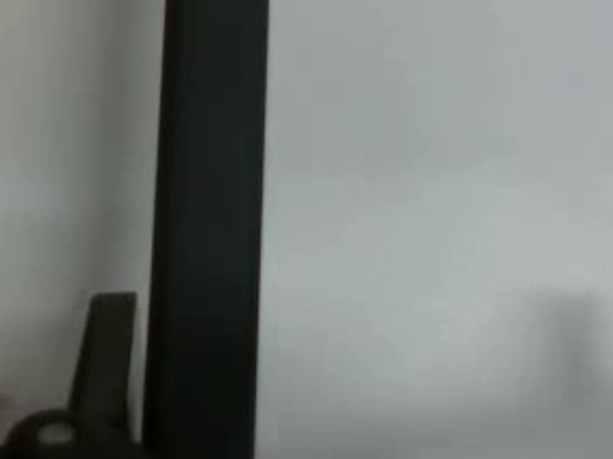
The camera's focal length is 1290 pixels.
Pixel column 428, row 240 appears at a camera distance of 23.3 centimeters.
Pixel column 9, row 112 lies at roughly 23.1 centimeters from the camera.
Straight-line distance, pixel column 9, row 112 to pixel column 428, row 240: 7.9 centimeters.
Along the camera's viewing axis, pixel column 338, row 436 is 22.2 centimeters out.
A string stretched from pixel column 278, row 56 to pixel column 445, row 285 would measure 5.1 centimeters.
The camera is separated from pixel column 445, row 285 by 23.1 centimeters.
